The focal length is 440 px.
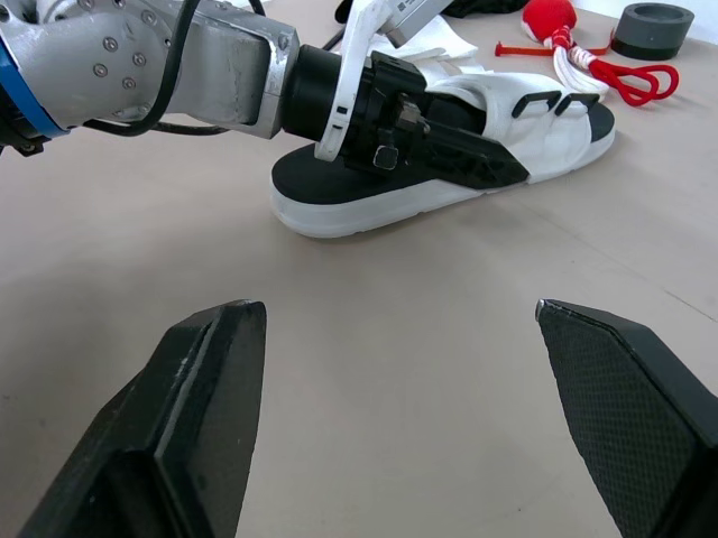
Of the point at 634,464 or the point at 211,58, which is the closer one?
the point at 634,464

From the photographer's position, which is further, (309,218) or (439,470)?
(309,218)

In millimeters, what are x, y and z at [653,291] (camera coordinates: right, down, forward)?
(150, 10, 224)

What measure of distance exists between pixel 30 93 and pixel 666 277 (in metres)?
0.316

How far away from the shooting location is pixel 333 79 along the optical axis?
21.9 cm

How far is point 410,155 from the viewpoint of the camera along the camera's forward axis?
239 millimetres

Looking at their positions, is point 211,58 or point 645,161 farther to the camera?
point 645,161

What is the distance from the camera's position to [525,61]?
1.455ft

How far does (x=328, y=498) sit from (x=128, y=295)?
0.158 m

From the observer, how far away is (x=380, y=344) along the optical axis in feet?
0.682

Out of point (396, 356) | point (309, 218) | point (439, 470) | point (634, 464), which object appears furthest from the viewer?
point (309, 218)

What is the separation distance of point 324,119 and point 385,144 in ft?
0.110

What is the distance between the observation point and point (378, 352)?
0.204 metres

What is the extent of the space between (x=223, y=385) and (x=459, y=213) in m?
0.226

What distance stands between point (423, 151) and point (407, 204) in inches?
1.42

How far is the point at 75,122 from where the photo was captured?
20.3 centimetres

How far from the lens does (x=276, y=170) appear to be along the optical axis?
0.883 ft

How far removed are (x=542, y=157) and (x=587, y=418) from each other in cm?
24.3

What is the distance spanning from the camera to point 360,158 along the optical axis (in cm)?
24.4

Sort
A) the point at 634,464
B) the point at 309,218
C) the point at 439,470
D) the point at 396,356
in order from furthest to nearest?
1. the point at 309,218
2. the point at 396,356
3. the point at 439,470
4. the point at 634,464

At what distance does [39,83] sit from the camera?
18.6 cm

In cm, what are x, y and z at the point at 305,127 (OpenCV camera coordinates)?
(-2.9, -7.6, 23.1)

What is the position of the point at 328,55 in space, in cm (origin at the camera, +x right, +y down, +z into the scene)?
(-1.7, -10.9, 22.1)
